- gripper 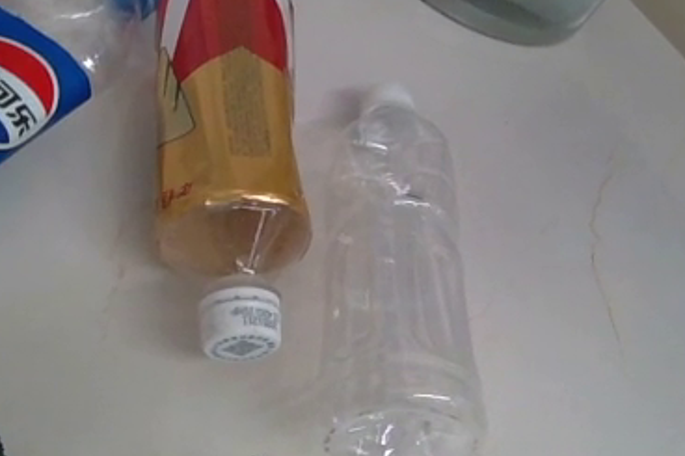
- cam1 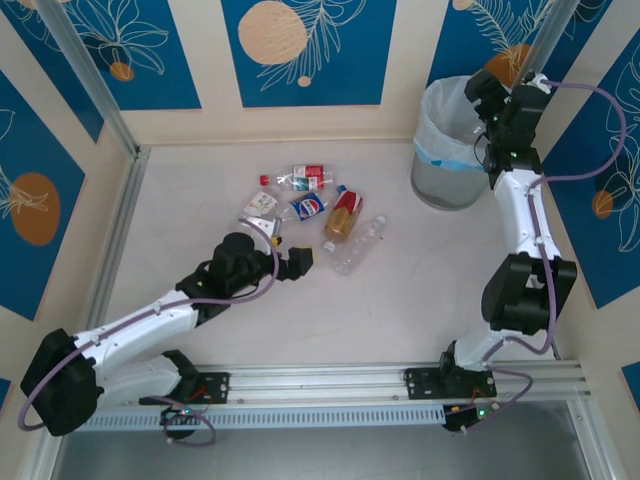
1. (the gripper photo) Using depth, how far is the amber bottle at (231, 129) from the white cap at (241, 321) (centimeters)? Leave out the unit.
7.6
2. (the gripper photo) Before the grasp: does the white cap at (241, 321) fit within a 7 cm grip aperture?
Yes
